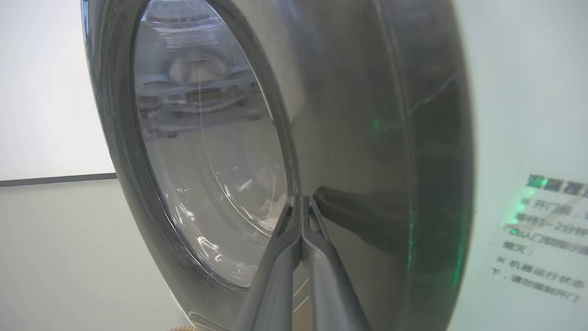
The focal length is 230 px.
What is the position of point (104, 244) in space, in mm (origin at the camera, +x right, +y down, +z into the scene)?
(-670, 285, 774)

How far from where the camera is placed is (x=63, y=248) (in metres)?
0.750

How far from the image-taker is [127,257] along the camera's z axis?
0.718 metres

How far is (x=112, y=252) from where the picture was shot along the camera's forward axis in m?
0.739

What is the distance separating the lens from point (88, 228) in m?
0.833

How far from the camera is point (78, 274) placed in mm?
649

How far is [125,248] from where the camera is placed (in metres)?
0.754

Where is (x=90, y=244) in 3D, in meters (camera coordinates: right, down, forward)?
(-0.722, 0.285, 0.768)

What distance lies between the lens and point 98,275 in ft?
2.123

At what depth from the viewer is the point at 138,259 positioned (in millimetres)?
706

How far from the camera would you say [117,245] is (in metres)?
0.773
